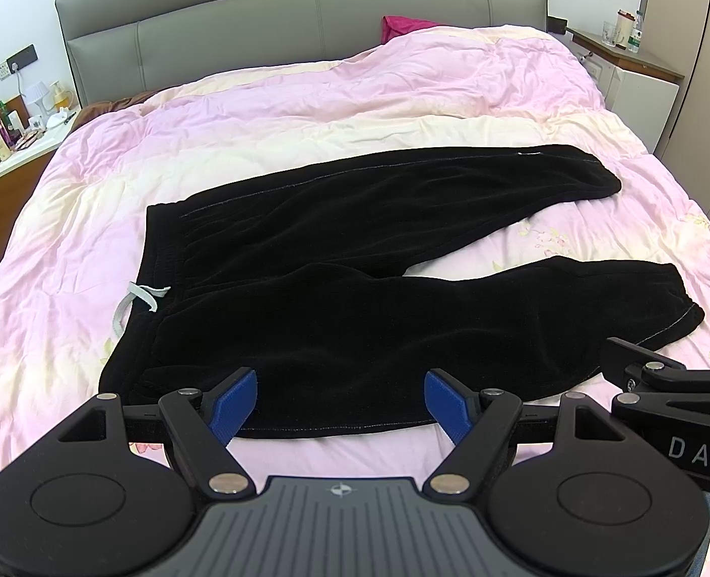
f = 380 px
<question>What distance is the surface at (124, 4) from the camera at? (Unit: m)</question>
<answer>about 0.836 m</answer>
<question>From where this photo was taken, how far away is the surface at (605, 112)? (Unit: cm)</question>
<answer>about 90.6 cm</answer>
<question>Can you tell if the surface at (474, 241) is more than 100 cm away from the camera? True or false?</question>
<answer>false</answer>
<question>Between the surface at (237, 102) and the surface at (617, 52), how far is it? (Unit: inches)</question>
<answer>about 62.3 in</answer>
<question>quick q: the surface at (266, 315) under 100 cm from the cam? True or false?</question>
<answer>true</answer>
